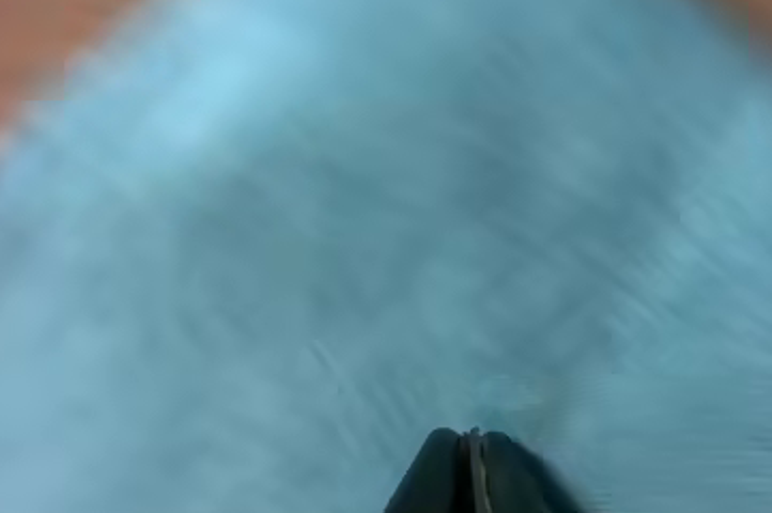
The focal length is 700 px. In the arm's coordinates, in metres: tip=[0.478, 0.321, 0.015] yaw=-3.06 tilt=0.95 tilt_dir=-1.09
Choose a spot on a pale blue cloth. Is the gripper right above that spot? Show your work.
Pale blue cloth: pixel (435, 187)
Going straight down, the gripper lands at: (553, 475)
Gap right in the image ~ -0.028 m
Gap up in the image ~ 0.062 m
Image right, in the arm's axes = (cos(yaw), sin(yaw)) = (cos(-3.06), sin(-3.06)) = (-0.997, -0.082)
Image up, in the arm's axes = (-sin(yaw), cos(yaw)) = (0.082, -0.997)
Move = gap right * image right + gap up * image up = -0.028 * (-0.997, -0.082) + 0.062 * (0.082, -0.997) = (0.033, -0.060) m
Goal = tip + move = (0.478, 0.321) + (0.033, -0.060) = (0.511, 0.261) m
Length of the move = sqrt(0.033**2 + (-0.060)**2) = 0.068 m
Lined up (within 0.02 m)? 0.068 >= 0.02, so no
